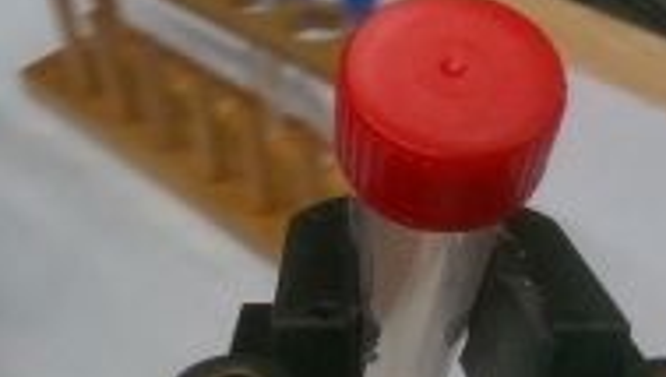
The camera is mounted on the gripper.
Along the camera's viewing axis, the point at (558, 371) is 7.2 cm out.
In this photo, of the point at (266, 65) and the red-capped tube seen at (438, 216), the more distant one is the point at (266, 65).
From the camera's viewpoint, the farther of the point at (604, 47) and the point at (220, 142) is the point at (604, 47).
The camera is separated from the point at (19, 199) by 35.0 cm.
